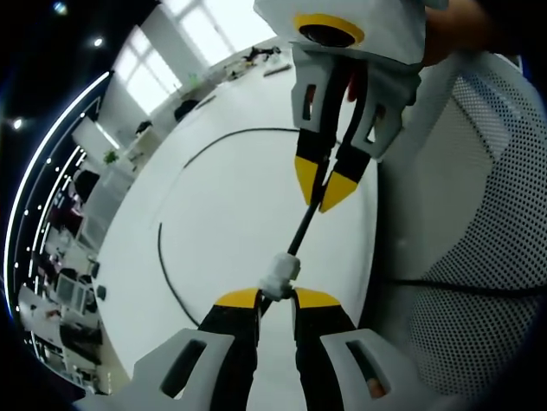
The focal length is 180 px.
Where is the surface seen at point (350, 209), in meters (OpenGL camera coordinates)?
(0.109, -0.005, -0.245)

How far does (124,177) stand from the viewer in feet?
3.310

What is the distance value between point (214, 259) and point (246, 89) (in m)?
0.877

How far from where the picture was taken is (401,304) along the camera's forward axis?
0.455 ft

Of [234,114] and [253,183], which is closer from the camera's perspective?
[253,183]

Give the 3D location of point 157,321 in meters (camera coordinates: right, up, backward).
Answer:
(-0.244, -0.241, -0.269)

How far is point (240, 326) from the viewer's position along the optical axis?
6.9cm

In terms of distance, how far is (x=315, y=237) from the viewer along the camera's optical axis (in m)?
0.245

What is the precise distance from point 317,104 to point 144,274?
20.03 inches

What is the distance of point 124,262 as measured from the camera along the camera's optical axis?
0.446 metres

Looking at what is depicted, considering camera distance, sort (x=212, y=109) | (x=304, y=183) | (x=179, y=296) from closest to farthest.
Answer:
(x=304, y=183) < (x=179, y=296) < (x=212, y=109)

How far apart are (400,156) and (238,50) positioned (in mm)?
2504

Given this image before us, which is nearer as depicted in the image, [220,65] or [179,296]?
[179,296]

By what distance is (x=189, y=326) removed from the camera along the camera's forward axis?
238mm

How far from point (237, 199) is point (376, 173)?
256mm

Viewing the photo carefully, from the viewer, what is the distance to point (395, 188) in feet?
0.717

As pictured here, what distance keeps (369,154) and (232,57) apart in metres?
2.575

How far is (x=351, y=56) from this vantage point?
7.1 cm

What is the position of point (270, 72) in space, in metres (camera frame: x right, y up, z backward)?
(-0.019, 0.740, -0.827)

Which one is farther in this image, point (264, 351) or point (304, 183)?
point (264, 351)

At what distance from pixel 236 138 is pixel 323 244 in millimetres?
410

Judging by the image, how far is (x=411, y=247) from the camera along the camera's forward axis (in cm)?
16.4

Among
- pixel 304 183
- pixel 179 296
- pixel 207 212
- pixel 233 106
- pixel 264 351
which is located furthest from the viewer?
pixel 233 106
